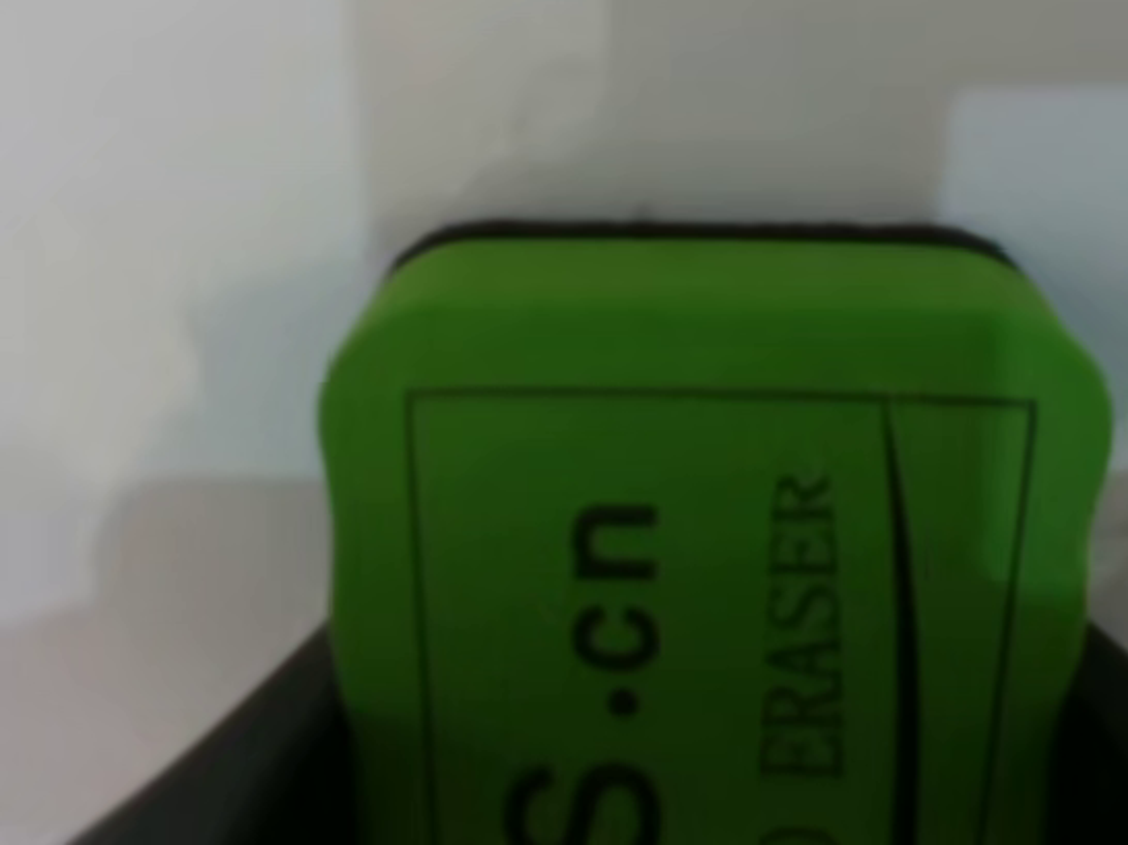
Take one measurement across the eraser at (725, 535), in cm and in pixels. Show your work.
Physical span ≈ 5.5 cm
Edge pixels: (335, 535), (1087, 535)
Span in the image = 1087 − 335 = 752 px
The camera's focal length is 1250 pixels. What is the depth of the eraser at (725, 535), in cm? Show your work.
Depth = focal length × physical span ÷ span in the image = 1250 × 5.5 ÷ 752 = 9.1 cm
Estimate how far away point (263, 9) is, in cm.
10.5
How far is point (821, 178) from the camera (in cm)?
11.2
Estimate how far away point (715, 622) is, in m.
0.10
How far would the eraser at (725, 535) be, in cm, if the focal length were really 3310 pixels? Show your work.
Depth = focal length × physical span ÷ span in the image = 3310 × 5.5 ÷ 752 = 24.2 cm
